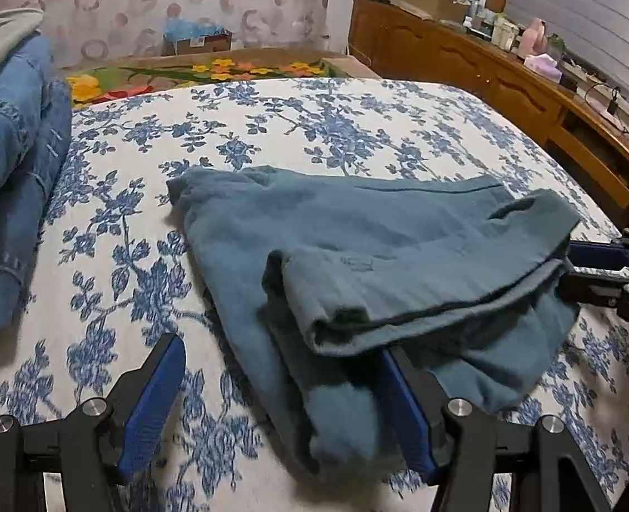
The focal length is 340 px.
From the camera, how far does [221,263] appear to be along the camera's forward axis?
5.78 inches

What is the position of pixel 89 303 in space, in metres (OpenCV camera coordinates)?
(-0.107, 0.023, 0.139)

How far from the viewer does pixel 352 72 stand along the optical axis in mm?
1201

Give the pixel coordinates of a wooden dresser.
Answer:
(508, 76)

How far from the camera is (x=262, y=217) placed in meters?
0.170

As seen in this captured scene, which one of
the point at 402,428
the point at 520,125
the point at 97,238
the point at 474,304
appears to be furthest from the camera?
the point at 520,125

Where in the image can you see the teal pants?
(369, 260)

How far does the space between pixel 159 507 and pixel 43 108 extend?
0.843 feet

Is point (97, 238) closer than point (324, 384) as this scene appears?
No

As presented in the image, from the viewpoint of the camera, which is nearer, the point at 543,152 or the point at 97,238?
the point at 97,238

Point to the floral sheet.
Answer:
(342, 121)

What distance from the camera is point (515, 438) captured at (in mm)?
68

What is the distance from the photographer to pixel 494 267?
0.144 meters

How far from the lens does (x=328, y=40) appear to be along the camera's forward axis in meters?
1.895

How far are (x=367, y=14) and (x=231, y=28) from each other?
0.832m

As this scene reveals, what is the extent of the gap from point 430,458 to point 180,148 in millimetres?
242

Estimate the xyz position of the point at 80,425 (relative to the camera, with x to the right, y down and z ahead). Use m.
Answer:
(-0.054, 0.040, 0.059)

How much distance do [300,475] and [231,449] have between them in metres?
0.028

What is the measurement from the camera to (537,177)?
1.006ft

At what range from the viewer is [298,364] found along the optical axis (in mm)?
109

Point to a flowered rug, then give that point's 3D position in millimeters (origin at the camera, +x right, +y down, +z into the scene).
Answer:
(203, 73), at (-353, -604, 978)
